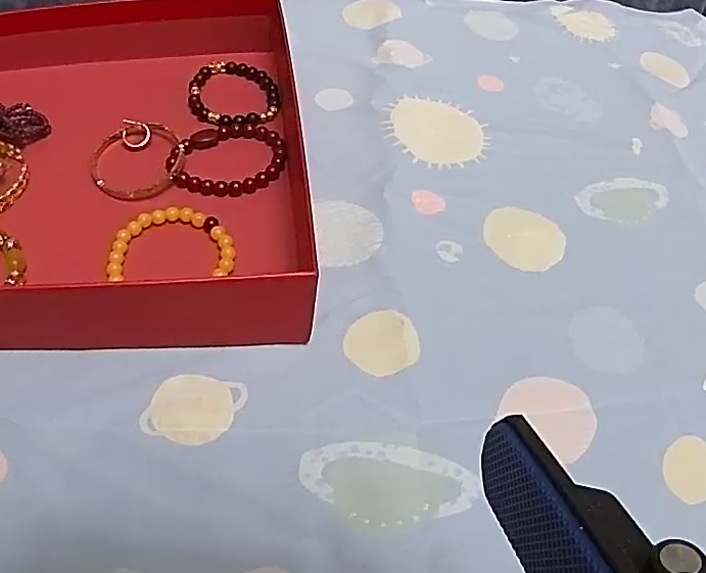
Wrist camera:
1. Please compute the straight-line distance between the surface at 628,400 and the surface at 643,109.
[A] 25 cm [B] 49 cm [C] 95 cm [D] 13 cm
A
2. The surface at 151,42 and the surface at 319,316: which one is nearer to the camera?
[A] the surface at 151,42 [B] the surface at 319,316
B
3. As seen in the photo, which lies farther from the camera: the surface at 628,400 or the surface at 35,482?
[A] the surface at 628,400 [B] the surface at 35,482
A
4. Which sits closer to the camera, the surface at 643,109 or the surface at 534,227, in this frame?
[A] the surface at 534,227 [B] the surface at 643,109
A
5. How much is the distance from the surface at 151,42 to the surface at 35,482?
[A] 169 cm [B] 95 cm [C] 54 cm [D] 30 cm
D
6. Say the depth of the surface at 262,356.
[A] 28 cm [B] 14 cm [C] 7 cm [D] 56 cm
A
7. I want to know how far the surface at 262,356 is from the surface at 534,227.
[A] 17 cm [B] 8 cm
A
